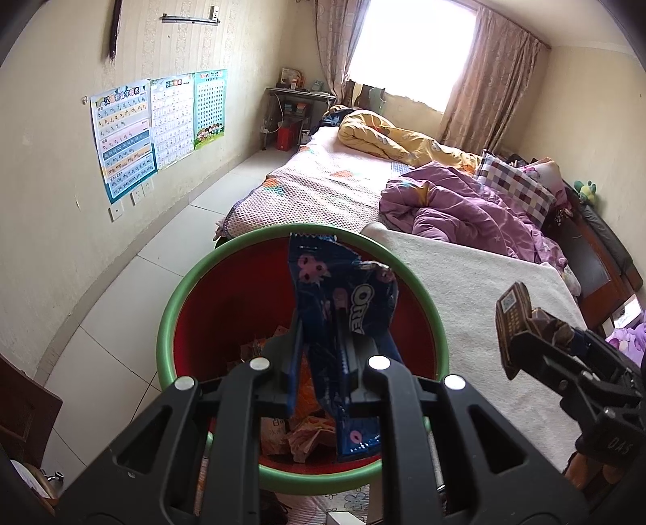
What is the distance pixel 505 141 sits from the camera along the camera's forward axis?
2076mm

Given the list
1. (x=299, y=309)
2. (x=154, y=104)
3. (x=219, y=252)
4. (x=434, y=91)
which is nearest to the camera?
(x=299, y=309)

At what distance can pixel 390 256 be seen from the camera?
0.795 feet

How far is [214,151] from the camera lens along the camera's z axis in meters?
1.715

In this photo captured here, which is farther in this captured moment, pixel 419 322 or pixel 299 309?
pixel 419 322

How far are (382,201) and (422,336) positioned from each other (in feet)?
2.880

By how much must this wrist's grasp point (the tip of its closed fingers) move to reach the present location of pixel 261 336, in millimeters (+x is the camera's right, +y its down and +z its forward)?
(-79, 77, 182)

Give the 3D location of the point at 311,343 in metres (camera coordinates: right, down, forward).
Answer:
(-0.004, 0.041, 0.108)

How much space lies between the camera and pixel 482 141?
2178 millimetres

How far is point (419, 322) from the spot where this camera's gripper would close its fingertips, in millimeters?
130

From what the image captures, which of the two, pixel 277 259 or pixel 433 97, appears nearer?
pixel 277 259

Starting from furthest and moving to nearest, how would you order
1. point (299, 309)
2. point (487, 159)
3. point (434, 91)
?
1. point (434, 91)
2. point (487, 159)
3. point (299, 309)

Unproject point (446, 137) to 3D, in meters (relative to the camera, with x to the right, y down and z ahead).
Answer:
(1.395, -1.282, 2.305)

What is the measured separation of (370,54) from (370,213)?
7.092ft

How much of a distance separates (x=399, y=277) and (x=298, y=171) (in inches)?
42.02

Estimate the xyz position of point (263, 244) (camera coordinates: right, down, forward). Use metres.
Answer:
(-0.057, -0.009, 0.241)

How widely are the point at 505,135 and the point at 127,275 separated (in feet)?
11.967

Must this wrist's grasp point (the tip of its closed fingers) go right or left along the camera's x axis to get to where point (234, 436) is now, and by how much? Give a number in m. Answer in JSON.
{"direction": "left", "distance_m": 0.021}

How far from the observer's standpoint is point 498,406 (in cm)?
18.4

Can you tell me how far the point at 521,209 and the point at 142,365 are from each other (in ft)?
7.642

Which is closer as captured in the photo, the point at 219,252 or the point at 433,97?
the point at 219,252

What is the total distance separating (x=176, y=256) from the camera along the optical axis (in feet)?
4.128

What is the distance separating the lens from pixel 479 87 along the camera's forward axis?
1784 millimetres

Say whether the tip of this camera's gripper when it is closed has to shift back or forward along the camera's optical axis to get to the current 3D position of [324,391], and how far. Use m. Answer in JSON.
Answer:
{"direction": "back", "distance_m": 0.023}

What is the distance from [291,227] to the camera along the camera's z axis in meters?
0.248

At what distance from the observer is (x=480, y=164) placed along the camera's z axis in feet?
4.857

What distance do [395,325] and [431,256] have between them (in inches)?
6.11
